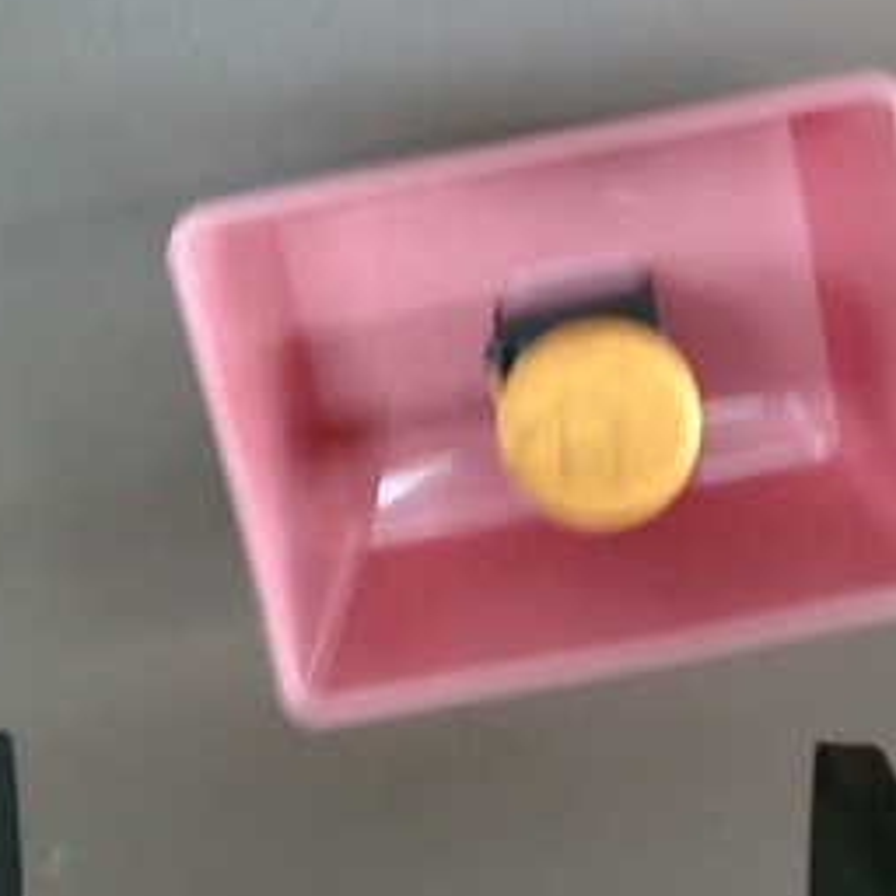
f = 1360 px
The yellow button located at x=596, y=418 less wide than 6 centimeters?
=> yes
